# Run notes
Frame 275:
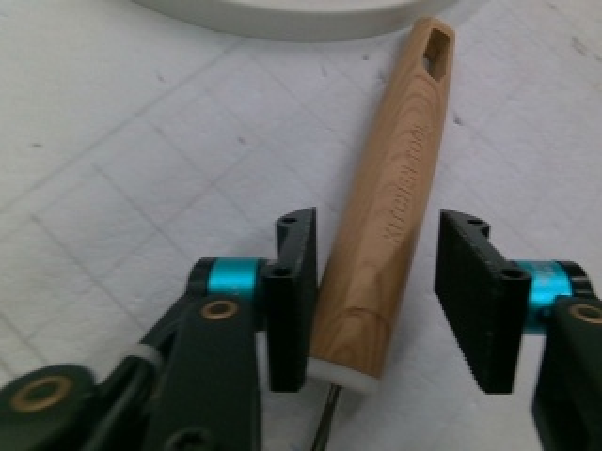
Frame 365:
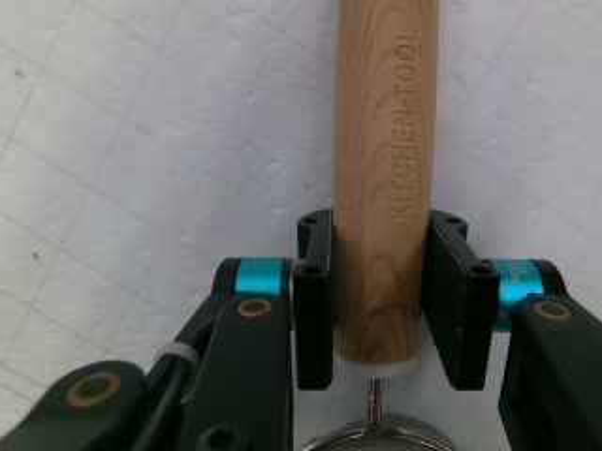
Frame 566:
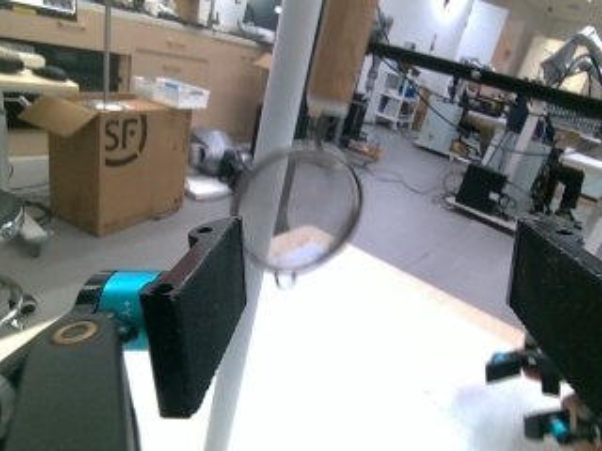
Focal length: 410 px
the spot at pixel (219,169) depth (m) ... 2.545
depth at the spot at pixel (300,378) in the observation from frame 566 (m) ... 0.436
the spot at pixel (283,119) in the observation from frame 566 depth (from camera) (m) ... 0.214
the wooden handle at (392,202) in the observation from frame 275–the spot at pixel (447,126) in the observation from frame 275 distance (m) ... 0.060
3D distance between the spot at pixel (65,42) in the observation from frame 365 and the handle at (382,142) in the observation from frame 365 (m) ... 0.086
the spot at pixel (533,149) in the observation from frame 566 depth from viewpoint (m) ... 3.119
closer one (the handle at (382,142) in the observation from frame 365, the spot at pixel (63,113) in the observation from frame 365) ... handle at (382,142) in the observation from frame 365
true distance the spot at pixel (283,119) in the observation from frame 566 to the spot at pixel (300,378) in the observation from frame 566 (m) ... 0.312
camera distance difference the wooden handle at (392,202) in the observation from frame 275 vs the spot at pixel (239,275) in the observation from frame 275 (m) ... 0.023
